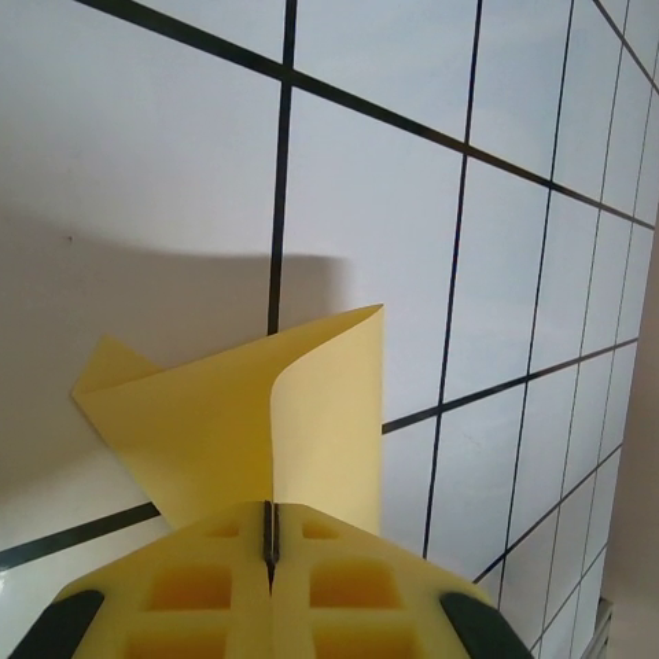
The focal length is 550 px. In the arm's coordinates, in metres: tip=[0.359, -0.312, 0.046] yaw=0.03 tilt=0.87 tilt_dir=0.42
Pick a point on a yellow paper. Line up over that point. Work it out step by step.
Yellow paper: at (273, 419)
Where the gripper would land: (167, 480)
Error right in the picture ≈ 0.025 m
Error up in the picture ≈ 0.008 m
Picture right, in the arm's axes = (cos(yaw), sin(yaw)) = (cos(0.03), sin(0.03)) = (1.000, 0.030)
Picture up, in the arm's axes = (-sin(yaw), cos(yaw)) = (-0.030, 1.000)
Move = error right · picture right + error up · picture up = 0.025 · (1.000, 0.030) + 0.008 · (-0.030, 1.000) = (0.025, 0.009) m
Target = tip + move = (0.359, -0.312) + (0.025, 0.009) = (0.384, -0.303) m
Distance to move = √(0.025² + 0.009²) = 0.027 m
Already lined up (within 0.02 m)? 0.027 ≥ 0.02, so no
